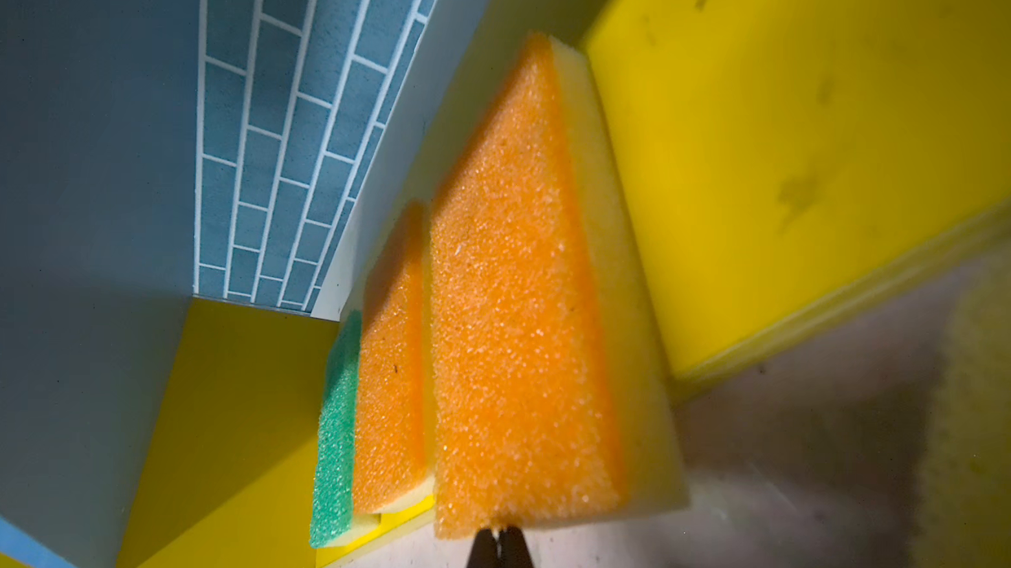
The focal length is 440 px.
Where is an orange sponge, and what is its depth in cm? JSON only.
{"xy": [555, 426], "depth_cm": 8.7}
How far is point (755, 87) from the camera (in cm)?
8.3
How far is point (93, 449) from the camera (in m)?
0.19
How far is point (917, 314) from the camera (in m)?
0.07
